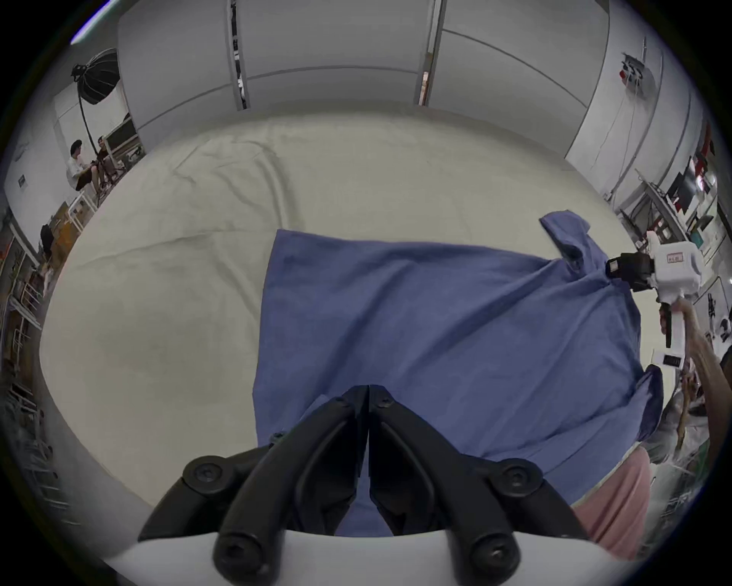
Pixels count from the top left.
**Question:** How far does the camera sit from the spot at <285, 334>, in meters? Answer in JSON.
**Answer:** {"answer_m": 0.173}

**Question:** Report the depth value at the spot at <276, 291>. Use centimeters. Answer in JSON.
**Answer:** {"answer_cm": 19.0}

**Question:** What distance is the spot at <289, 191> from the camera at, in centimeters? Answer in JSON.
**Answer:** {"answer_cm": 26.0}

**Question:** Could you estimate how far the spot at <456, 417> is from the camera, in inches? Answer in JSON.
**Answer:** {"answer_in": 5.9}

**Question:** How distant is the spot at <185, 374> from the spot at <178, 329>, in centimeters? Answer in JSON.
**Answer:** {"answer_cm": 4.8}

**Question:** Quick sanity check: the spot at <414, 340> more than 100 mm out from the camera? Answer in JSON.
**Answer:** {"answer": true}

